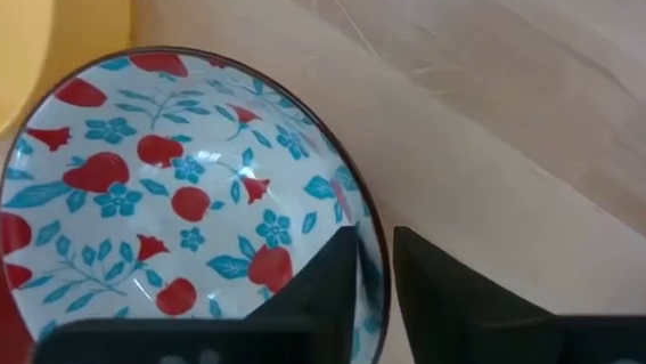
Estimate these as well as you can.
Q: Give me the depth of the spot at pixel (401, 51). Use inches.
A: Roughly 5.3 inches.
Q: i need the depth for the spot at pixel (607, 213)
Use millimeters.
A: Roughly 128 millimeters.
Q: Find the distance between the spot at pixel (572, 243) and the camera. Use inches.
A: Roughly 5.2 inches.
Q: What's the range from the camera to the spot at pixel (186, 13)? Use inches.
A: Roughly 6.0 inches.
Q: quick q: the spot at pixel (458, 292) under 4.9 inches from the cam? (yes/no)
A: Yes.
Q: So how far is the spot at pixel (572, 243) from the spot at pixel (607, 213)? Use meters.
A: Roughly 0.016 meters.
